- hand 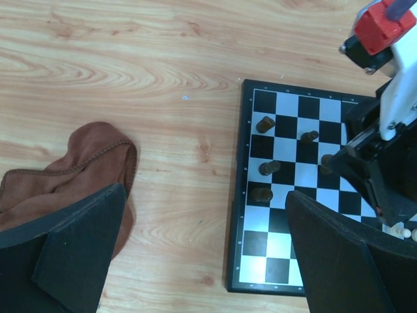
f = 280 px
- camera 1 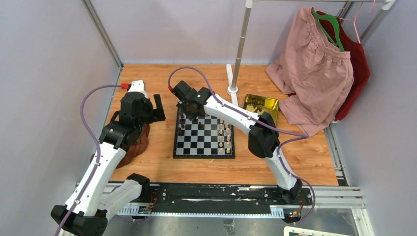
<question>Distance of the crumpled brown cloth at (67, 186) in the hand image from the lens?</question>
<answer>0.324 m</answer>
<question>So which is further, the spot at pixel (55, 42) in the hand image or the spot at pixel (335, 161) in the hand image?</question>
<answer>the spot at pixel (55, 42) in the hand image</answer>
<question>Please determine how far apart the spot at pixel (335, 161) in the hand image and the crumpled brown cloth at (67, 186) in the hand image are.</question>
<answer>0.292 m</answer>
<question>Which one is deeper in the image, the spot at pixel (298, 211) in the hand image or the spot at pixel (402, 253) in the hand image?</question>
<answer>the spot at pixel (298, 211) in the hand image</answer>
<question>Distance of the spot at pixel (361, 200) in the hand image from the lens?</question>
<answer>0.383 m</answer>
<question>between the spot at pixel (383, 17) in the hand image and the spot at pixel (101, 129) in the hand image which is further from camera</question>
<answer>the spot at pixel (101, 129) in the hand image</answer>
